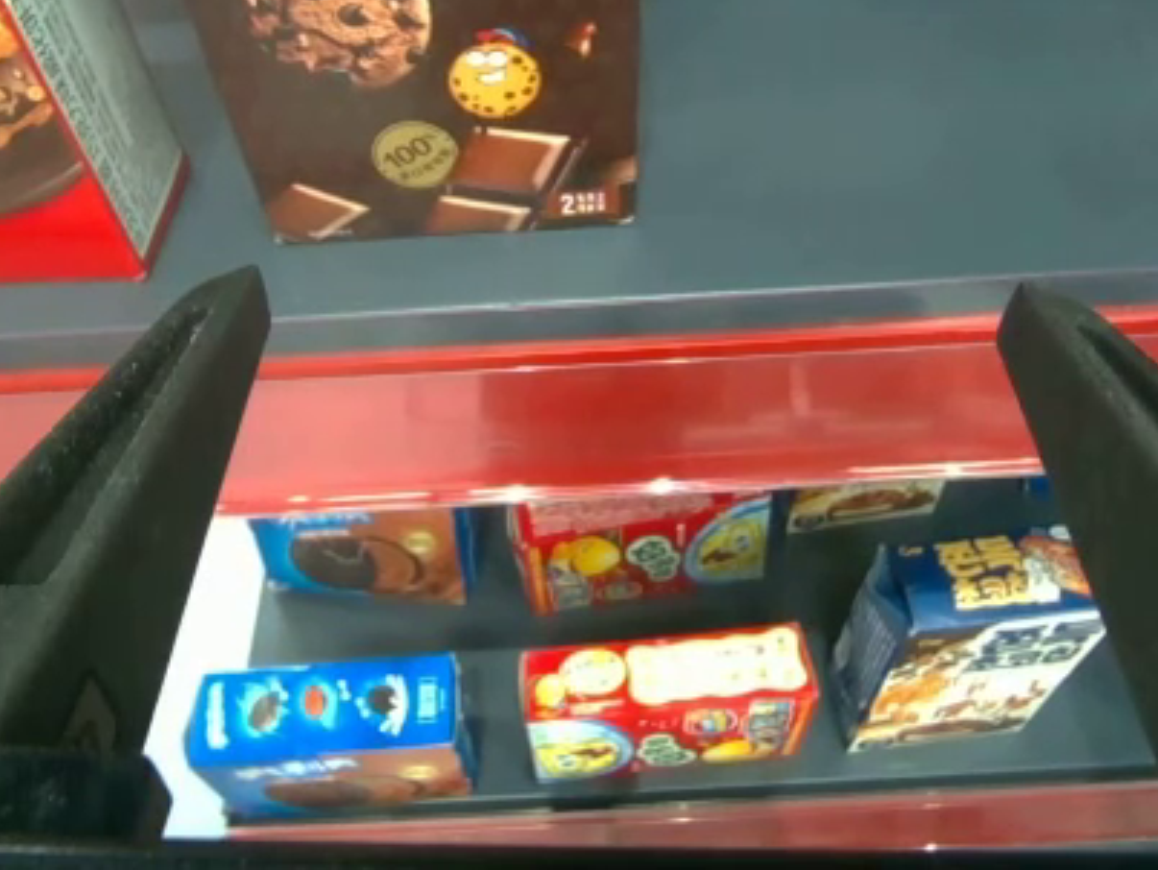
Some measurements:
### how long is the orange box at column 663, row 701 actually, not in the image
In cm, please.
13.9

